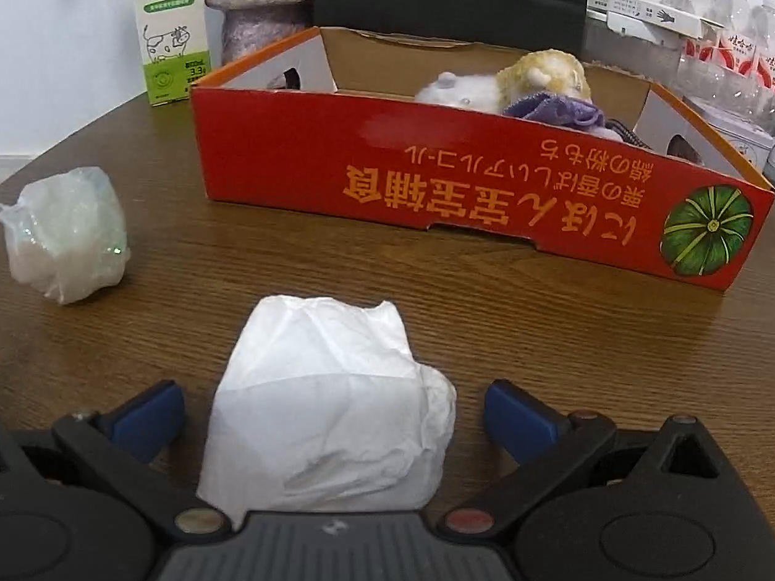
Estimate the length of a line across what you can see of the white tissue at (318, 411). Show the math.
Real span ≈ 7.1 cm
Edges: (211, 407), (454, 418)
Span in pixels = sqrt((454 - 211)^2 + (418 - 407)^2) = 243 px
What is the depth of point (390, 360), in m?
0.137
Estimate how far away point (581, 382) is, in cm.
15.9
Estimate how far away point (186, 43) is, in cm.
40.1
